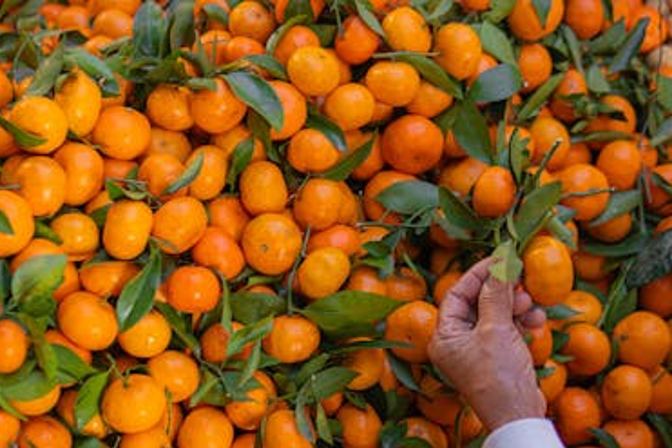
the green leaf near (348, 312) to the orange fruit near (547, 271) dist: 16.9 cm
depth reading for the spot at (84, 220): 105.5 cm
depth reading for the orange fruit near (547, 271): 108.2 cm
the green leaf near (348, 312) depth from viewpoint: 108.2 cm
